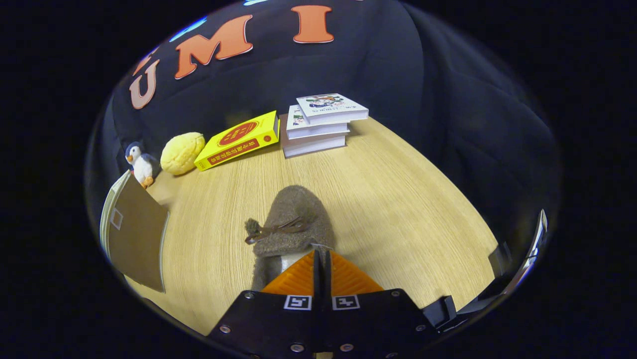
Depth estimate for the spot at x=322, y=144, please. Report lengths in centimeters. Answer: ~39.1 cm
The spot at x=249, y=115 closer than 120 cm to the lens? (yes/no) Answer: yes
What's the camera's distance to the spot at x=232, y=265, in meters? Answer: ~0.190 m
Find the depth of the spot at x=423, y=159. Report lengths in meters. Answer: ~0.342 m
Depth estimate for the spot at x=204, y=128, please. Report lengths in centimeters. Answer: ~53.9 cm
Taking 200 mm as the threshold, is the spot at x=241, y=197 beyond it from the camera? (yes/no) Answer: yes
